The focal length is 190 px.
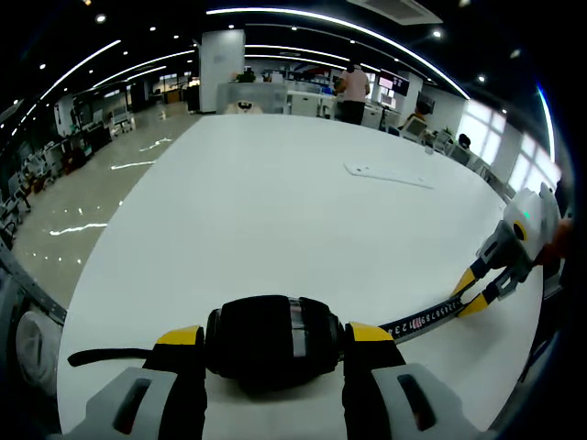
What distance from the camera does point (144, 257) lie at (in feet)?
0.636

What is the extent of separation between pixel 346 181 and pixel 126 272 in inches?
15.53

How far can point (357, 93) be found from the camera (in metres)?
2.215

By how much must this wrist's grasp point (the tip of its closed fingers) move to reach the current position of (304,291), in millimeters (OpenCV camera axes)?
(19, 1, 73)

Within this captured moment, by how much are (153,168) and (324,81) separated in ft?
18.563

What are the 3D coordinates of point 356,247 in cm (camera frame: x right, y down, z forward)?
(9.6, 1.9, 23.7)

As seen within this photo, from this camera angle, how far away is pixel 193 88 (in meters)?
3.767

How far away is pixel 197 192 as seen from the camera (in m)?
0.290

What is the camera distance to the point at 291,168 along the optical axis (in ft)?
1.225

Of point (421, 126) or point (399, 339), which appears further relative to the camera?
point (421, 126)

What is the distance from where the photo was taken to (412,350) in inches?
5.57

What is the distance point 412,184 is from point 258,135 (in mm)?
452

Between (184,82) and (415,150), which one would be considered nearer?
(415,150)

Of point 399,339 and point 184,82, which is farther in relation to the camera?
point 184,82

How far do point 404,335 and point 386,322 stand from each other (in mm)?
26

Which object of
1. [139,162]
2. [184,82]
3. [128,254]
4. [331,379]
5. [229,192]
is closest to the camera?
[331,379]

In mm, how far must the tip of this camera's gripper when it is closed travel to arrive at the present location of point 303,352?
42

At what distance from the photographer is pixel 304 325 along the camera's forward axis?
8.3 centimetres

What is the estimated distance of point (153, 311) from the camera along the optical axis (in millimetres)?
152

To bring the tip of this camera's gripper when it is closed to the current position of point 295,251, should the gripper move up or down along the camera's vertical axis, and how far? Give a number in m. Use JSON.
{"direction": "up", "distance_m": 0.037}

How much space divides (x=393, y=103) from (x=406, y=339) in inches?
177.17

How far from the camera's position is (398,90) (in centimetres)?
263.1

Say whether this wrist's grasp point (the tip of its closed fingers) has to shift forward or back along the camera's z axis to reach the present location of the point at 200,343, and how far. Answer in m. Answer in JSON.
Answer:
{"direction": "back", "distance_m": 0.034}

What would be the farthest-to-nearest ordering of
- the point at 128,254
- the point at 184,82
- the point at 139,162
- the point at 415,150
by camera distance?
the point at 184,82 → the point at 139,162 → the point at 415,150 → the point at 128,254

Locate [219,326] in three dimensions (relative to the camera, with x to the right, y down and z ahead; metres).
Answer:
(-0.030, 0.045, 0.083)

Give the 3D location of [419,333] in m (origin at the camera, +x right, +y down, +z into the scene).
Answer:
(0.150, 0.109, 0.151)

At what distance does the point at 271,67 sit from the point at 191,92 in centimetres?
231.4
